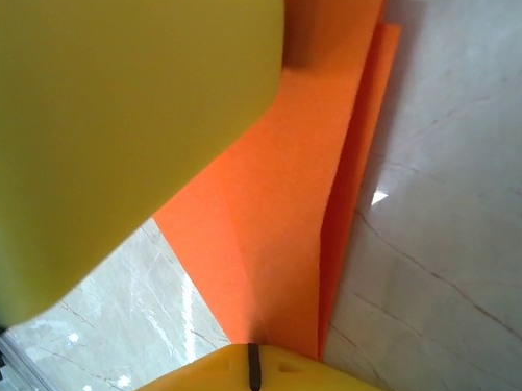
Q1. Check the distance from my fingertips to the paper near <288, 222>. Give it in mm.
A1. 41 millimetres

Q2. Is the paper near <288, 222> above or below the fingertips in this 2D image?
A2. above

